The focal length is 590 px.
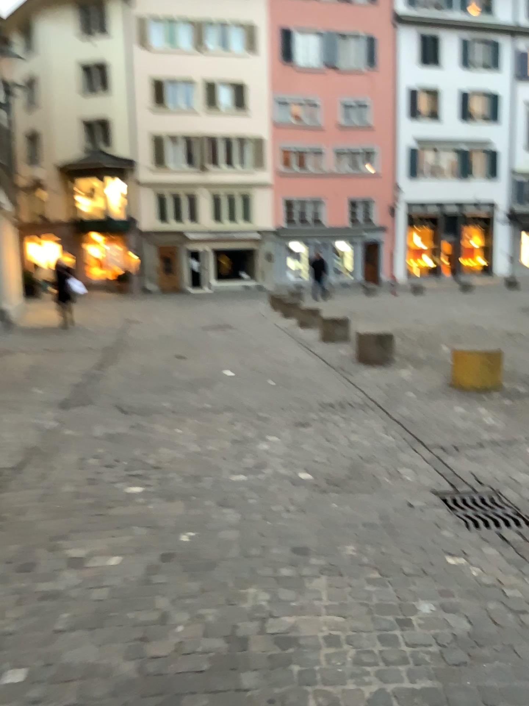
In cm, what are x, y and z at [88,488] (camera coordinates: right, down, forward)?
(-105, 86, 354)

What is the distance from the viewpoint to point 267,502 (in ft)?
10.6

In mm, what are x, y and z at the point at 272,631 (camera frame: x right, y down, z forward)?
(33, 1015, 2084)

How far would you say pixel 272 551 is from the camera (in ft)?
8.77

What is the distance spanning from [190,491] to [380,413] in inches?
79.3

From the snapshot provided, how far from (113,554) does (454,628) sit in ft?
4.97

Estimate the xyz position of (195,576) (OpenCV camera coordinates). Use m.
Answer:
(-0.29, 0.98, 2.49)

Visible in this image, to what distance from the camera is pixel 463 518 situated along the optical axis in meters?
3.02

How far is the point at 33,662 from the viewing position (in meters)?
1.99

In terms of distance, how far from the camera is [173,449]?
415cm

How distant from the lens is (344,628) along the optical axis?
2096 millimetres

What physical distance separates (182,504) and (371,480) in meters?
1.15

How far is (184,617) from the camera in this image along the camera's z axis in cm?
219

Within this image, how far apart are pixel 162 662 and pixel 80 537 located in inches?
44.3

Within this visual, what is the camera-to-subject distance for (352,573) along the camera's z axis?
2.47 metres

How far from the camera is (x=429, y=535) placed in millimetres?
2828
